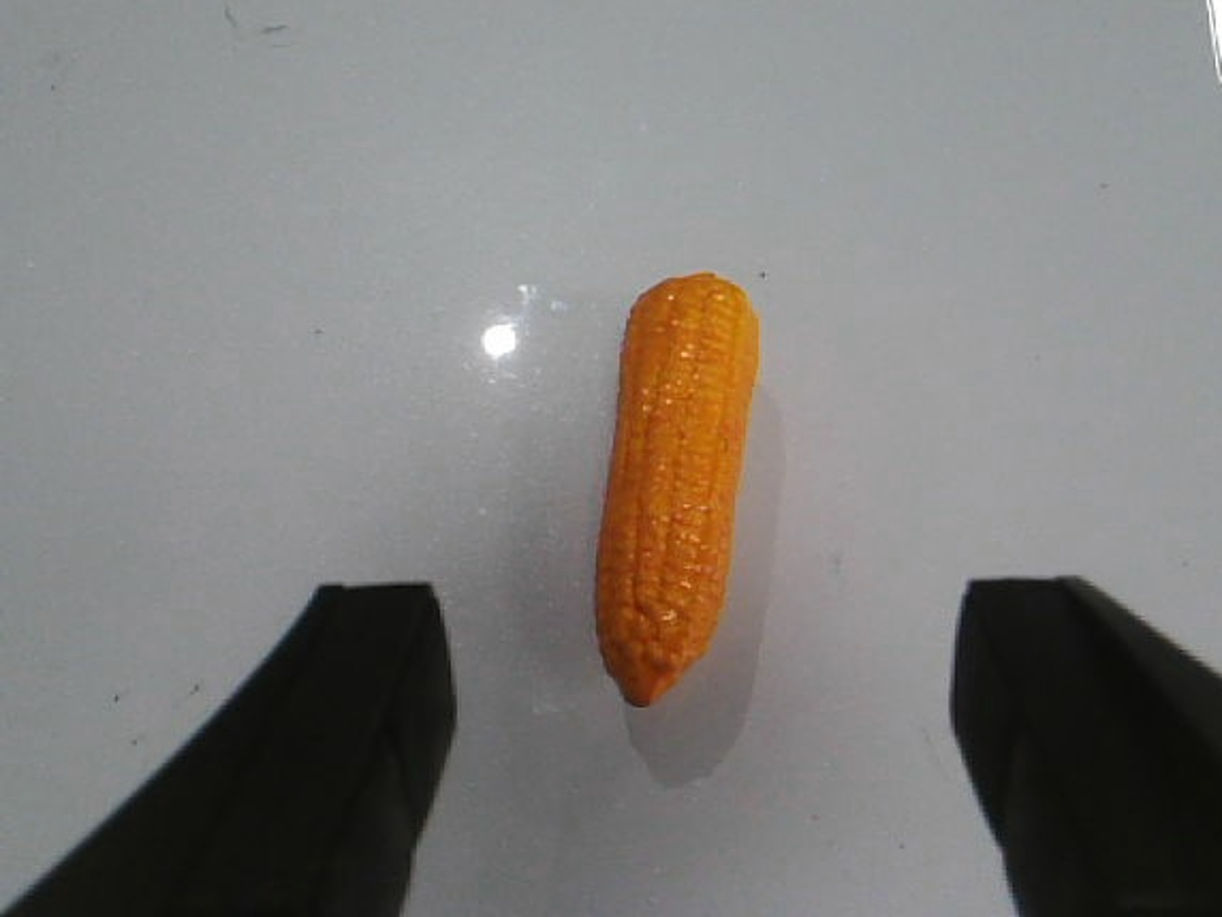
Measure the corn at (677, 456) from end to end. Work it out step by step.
True span: about 13.2 cm
Endpoints: (648, 703), (700, 275)
Span in the image = sqrt((700 - 648)^2 + (703 - 275)^2) = 431 px
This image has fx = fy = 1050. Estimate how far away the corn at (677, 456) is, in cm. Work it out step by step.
Distance from the camera = focal length * true span / span in the image = 1050 * 13.2 / 431 = 32.2 cm
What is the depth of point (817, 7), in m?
0.453
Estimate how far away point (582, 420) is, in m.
0.361
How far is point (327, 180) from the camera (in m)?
0.413
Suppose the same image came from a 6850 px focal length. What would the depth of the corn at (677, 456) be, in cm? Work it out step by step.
Distance from the camera = focal length * true span / span in the image = 6850 * 13.2 / 431 = 209.8 cm
